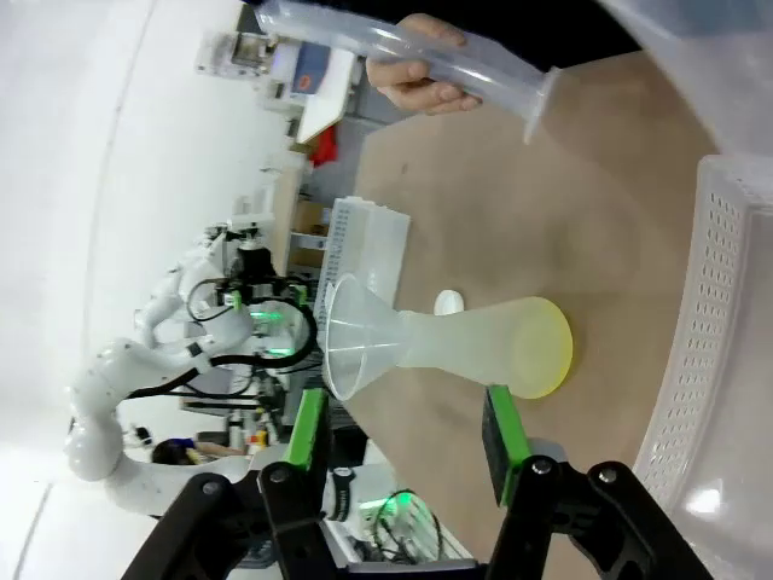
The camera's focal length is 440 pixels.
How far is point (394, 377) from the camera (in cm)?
72.0
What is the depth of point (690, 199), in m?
0.29
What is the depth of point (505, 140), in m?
0.52
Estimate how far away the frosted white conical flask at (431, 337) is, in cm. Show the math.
Real size: about 22.8 cm
Endpoints: (326, 337), (570, 337)
Size in pixels = 570 - 326 = 244 px
Depth = focal length * real size / size in pixels = 440 * 22.8 / 244 = 41.1 cm
